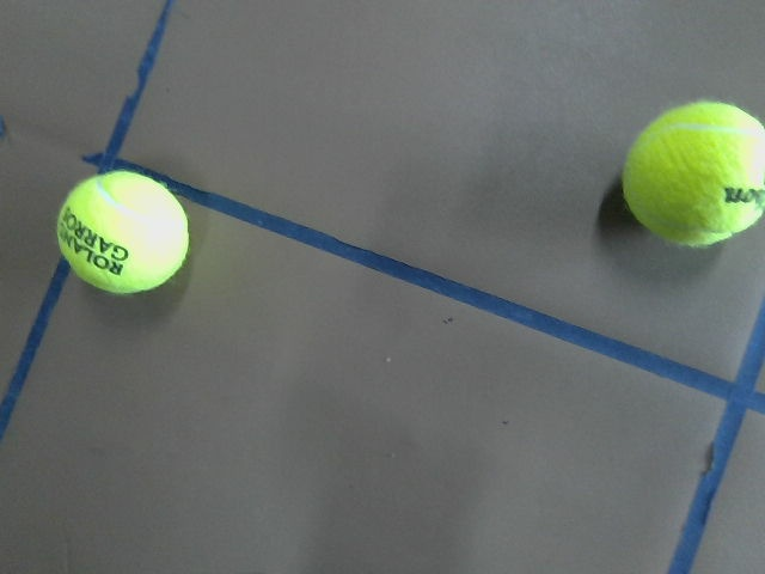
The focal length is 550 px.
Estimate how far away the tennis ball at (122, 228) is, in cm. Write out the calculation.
True size ≈ 6.8 cm
Endpoints: (122, 171), (122, 293)
Size in pixels = 293 - 171 = 122 px
Depth = focal length × true size / size in pixels = 550 × 6.8 / 122 = 30.7 cm
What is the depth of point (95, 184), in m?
0.300
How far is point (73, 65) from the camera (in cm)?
37.4
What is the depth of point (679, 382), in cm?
30.2
